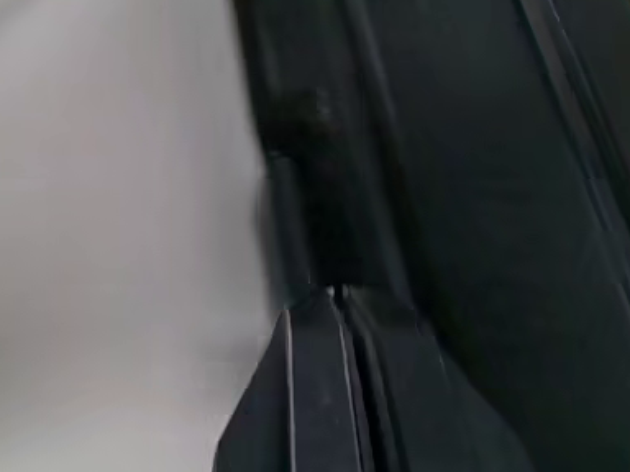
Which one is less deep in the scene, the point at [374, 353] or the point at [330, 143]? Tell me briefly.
The point at [374, 353], by the look of it.

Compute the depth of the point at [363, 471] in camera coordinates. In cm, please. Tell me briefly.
Depth: 6.1 centimeters.

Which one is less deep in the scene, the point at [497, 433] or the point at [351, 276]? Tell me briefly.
The point at [497, 433], it seems.

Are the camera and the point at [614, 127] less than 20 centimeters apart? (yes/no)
yes

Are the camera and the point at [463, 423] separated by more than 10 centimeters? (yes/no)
no

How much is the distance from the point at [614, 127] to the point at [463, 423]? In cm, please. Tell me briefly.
approx 7.1 centimeters

